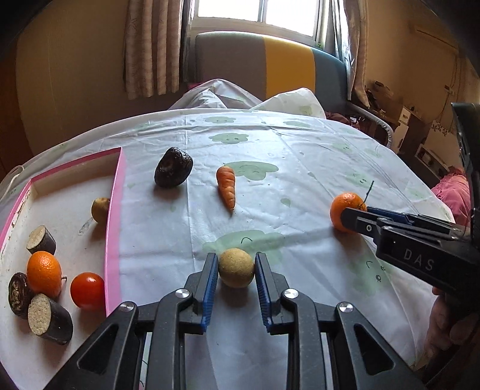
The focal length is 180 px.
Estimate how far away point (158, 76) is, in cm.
72.0
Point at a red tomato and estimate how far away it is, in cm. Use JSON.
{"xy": [87, 290], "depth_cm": 8.3}
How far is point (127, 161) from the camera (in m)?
0.237
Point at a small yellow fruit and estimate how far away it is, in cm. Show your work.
Position in the image: (235, 263)
Edge pixels: (236, 248), (236, 288)
Size in the image = 288 - 248 = 40 px
Real size ≈ 2.6 cm
Depth = focal length · real size / size in the image = 180 · 2.6 / 40 = 11.7 cm
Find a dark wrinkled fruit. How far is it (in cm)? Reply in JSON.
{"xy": [174, 168], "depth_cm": 18.8}
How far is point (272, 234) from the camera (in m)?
0.162
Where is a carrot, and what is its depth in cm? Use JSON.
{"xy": [225, 175], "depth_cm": 19.4}
